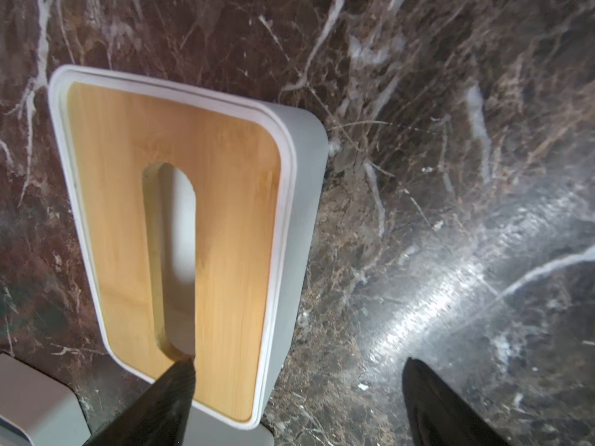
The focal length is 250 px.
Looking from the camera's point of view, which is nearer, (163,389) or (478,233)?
(163,389)

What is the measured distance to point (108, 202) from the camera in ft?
0.42

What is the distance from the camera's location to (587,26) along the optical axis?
97 mm

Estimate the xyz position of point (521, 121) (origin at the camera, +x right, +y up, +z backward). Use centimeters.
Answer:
(9.8, 4.1, -11.1)

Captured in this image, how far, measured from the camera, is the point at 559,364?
14.0 centimetres

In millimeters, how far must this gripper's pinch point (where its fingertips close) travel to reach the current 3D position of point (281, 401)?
168

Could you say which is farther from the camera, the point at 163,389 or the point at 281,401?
the point at 281,401

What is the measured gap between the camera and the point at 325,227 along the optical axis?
0.516 feet

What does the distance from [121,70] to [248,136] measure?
0.14 meters

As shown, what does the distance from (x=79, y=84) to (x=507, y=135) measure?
0.19 metres

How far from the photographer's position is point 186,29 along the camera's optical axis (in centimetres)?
14.3

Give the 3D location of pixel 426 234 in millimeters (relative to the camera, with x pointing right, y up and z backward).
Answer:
(72, -6, -139)

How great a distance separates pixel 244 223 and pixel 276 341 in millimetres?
64

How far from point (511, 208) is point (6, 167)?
1.345ft

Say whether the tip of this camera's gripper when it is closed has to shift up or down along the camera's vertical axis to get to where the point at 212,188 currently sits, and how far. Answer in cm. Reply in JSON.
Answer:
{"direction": "up", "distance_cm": 6.6}

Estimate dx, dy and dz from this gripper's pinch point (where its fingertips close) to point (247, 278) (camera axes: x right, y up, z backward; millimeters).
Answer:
(-23, 29, -22)

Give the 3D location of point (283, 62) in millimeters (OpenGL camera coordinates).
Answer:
(-7, 79, -133)

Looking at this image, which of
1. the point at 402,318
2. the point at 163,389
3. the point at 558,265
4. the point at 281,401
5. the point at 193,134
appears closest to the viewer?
the point at 163,389

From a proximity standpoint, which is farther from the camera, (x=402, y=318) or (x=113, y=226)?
(x=402, y=318)

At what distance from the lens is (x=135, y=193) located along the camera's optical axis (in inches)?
4.77

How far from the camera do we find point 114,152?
4.61 inches

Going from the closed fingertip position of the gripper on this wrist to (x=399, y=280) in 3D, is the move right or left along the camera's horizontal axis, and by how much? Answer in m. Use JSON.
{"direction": "right", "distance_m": 0.063}

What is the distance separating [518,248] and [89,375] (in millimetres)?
496

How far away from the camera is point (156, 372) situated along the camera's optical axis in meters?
0.17

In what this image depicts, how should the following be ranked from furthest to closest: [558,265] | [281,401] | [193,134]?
1. [281,401]
2. [558,265]
3. [193,134]

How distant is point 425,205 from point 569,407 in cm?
14.4

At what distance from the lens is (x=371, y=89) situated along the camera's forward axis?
0.12 m
